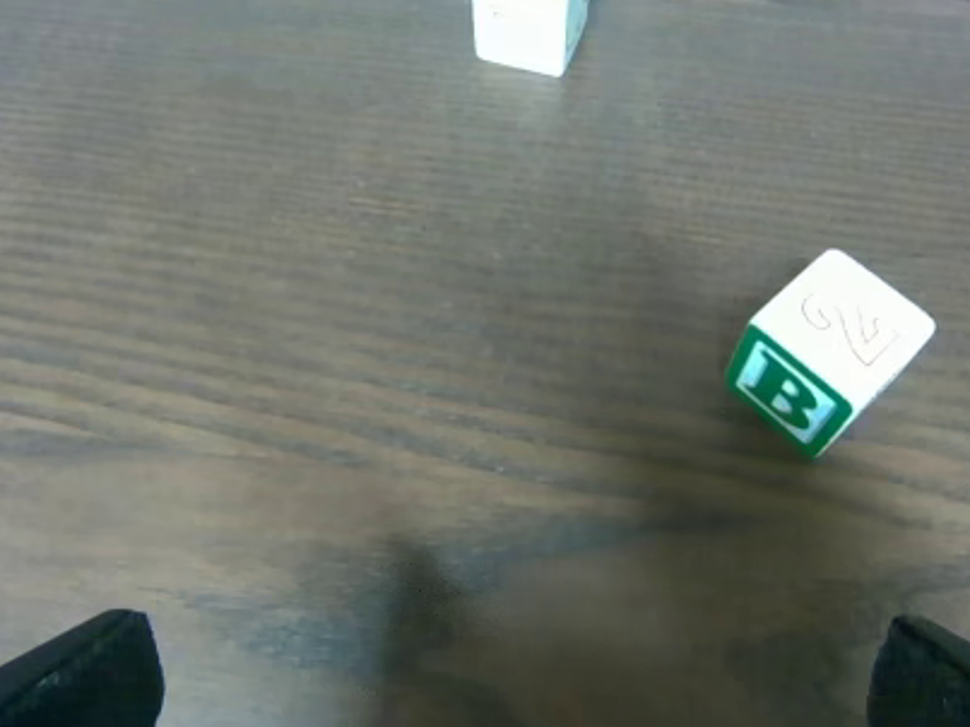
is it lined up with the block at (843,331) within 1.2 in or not no
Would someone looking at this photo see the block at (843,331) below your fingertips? no
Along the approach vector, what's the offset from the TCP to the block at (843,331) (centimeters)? 8.9 cm
